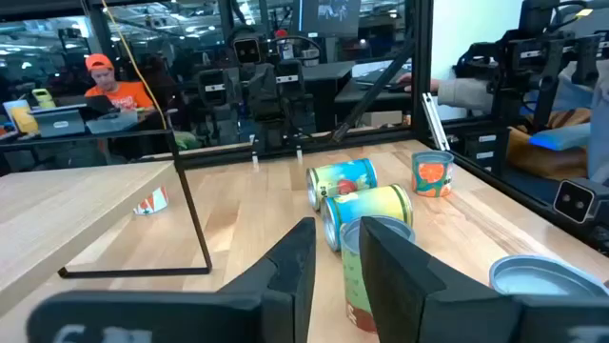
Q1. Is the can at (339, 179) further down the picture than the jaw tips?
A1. no

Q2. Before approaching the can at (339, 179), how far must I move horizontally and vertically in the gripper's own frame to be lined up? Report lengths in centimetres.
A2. right 3.7; down 11.0

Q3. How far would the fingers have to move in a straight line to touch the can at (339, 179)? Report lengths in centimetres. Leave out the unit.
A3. 35.8

